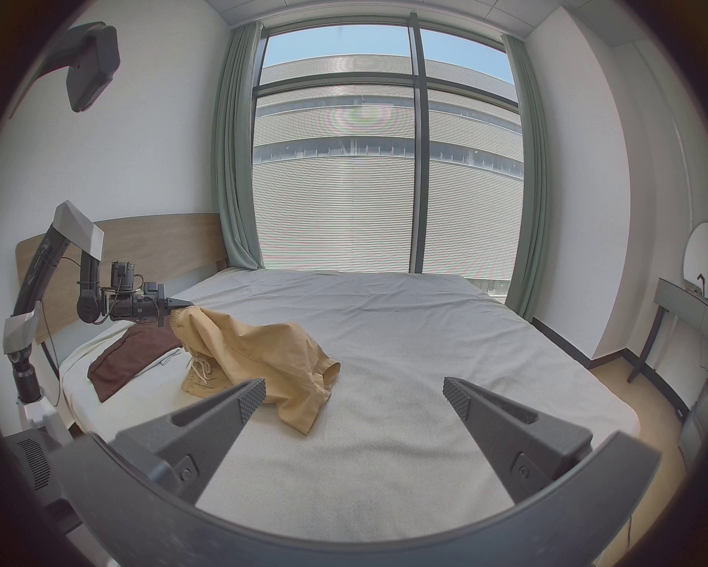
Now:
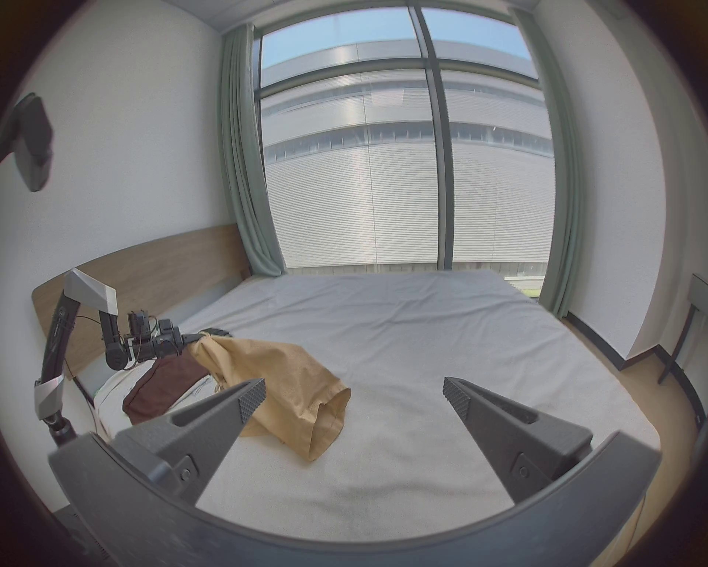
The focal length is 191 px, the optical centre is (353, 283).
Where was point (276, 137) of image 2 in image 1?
[265, 139]
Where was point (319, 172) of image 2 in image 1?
[304, 173]
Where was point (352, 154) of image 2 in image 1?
[337, 163]
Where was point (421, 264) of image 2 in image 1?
[393, 273]
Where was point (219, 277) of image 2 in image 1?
[196, 265]
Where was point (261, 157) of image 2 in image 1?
[251, 153]
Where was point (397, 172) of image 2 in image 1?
[377, 180]
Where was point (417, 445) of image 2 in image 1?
[384, 407]
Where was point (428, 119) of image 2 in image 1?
[411, 136]
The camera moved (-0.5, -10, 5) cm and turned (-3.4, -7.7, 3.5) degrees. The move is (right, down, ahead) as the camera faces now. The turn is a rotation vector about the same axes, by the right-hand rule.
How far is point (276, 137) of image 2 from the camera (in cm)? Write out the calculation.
Same point in image 1: (265, 139)
Lens distortion: too large to triangulate
Depth by eye ≈ 123.6 cm
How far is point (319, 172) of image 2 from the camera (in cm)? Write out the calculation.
Same point in image 1: (304, 173)
Lens distortion: too large to triangulate
Depth by eye ≈ 131.2 cm
